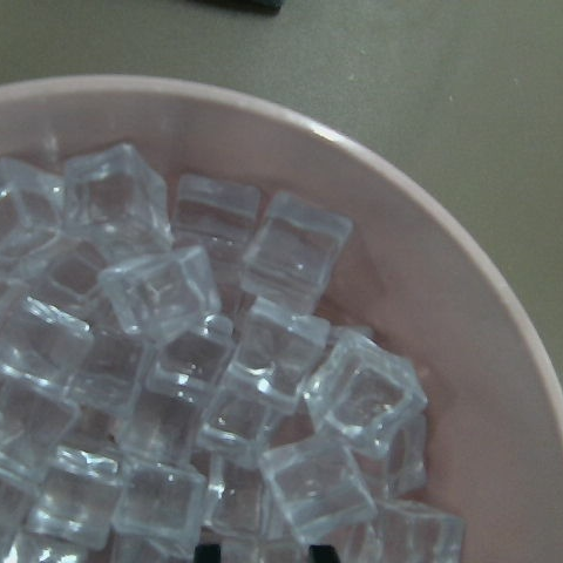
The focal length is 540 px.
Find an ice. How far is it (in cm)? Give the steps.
Pixel: (291, 255)
Endpoints: (272, 299), (313, 207)
Size in pixels = √((313 - 272)² + (299 - 207)²) = 101 px
True size ≈ 2.7 cm
Distance = focal length × true size / size in pixels = 540 × 2.7 / 101 = 14.4 cm
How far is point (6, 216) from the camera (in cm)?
13.0
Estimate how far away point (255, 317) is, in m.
0.149
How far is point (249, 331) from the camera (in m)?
0.150
